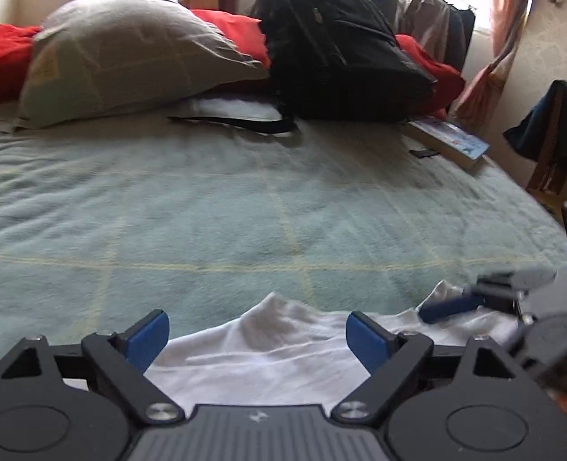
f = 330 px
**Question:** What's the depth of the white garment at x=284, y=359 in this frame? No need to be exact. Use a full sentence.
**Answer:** From where the picture was taken, the white garment at x=284, y=359 is about 20 cm away.

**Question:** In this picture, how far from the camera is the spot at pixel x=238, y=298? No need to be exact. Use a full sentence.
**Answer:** Looking through the camera, the spot at pixel x=238, y=298 is about 23 cm away.

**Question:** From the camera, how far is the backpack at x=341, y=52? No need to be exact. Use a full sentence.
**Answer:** From the viewpoint of this photo, the backpack at x=341, y=52 is 50 cm away.

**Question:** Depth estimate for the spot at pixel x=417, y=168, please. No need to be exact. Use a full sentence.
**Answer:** The estimated depth of the spot at pixel x=417, y=168 from the camera is 51 cm.

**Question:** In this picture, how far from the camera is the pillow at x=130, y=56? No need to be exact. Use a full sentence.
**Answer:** The pillow at x=130, y=56 appears at a camera distance of 45 cm.

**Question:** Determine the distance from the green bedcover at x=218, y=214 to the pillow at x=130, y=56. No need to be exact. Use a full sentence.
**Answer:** The vector from the green bedcover at x=218, y=214 to the pillow at x=130, y=56 has a length of 36 cm.

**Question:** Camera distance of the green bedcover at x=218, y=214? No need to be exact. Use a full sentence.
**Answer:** In camera coordinates, the green bedcover at x=218, y=214 has a depth of 31 cm.

